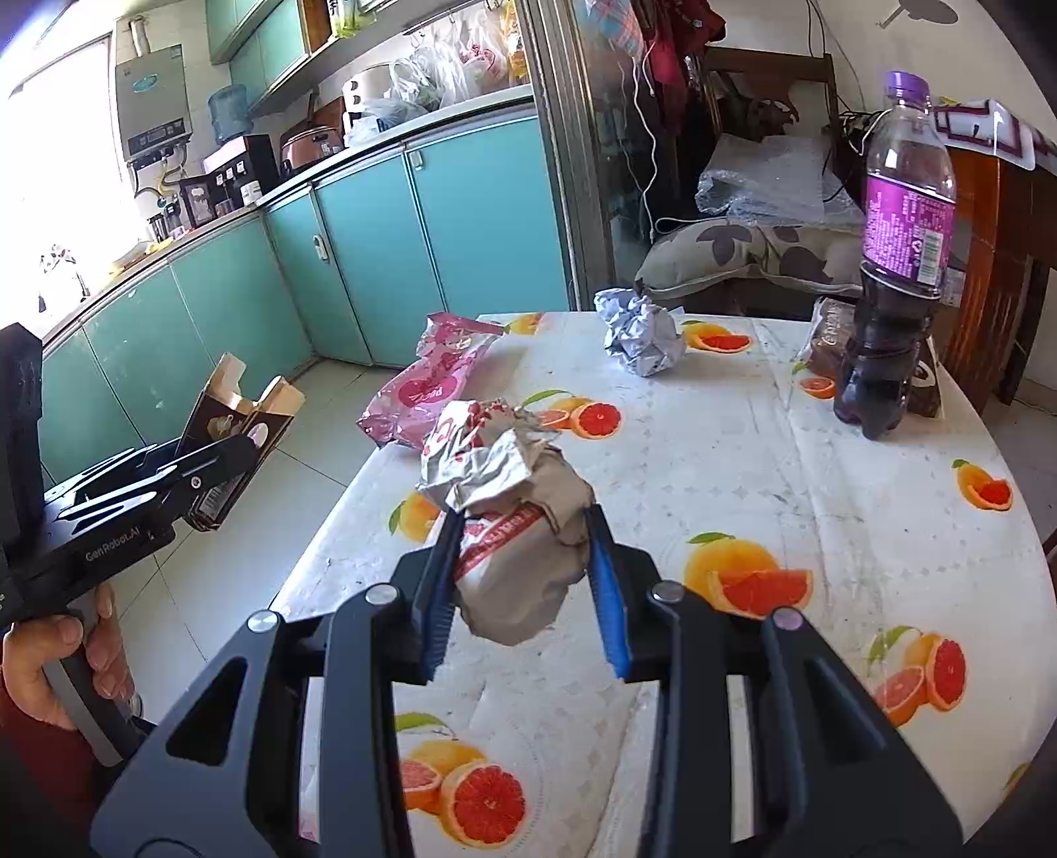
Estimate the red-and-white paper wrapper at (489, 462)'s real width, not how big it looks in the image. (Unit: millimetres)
Side to side, the width of the red-and-white paper wrapper at (489, 462) is about 38 millimetres.
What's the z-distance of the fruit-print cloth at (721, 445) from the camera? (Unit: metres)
The range from the camera to the fruit-print cloth at (721, 445) is 0.249 metres.
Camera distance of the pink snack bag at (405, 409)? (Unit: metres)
The estimated depth of the pink snack bag at (405, 409) from the camera is 0.310 metres.
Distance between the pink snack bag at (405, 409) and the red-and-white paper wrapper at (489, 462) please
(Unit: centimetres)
Going straight from the pink snack bag at (405, 409) to the red-and-white paper wrapper at (489, 462) covers 21.3 centimetres.
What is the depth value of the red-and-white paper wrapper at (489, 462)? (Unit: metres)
From the viewpoint of this photo, the red-and-white paper wrapper at (489, 462) is 0.115 metres away.
